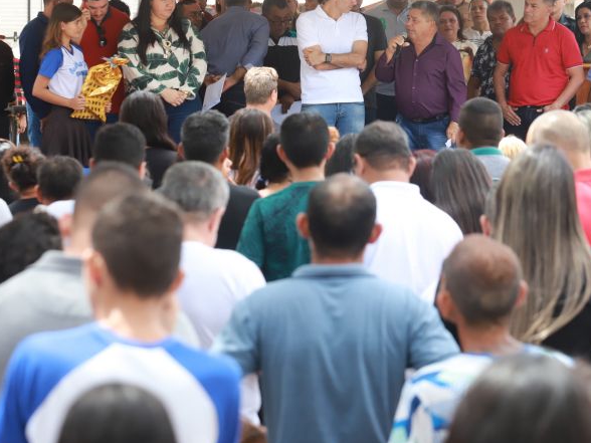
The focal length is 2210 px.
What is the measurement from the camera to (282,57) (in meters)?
19.7

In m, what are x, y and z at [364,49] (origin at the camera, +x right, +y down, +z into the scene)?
(0.57, -1.43, 18.32)

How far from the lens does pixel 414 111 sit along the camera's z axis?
1817 centimetres

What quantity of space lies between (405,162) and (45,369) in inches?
178

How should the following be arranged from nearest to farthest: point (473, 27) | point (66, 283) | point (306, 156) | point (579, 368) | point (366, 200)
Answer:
point (579, 368), point (66, 283), point (366, 200), point (306, 156), point (473, 27)

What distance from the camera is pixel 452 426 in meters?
3.30

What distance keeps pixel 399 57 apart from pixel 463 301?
12.9m

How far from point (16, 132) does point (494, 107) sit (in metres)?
9.45

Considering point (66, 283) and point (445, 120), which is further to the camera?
point (445, 120)

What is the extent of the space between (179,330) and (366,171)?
3698mm

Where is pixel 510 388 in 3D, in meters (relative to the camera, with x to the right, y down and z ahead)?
(0.31, 0.24, 3.18)

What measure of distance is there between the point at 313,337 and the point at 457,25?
49.8 ft

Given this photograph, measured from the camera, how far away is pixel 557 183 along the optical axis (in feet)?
23.9

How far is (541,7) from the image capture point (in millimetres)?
19012

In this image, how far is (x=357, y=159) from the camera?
9.36m

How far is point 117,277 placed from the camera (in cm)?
490

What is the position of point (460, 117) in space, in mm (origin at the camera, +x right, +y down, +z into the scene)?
(890, -562, 11891)

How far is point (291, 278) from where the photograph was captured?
6496 mm

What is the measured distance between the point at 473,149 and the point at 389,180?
2.73 m

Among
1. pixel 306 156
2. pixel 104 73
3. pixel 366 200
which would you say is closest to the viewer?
pixel 366 200

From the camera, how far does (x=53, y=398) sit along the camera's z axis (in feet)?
15.3

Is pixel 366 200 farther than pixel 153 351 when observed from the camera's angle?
Yes
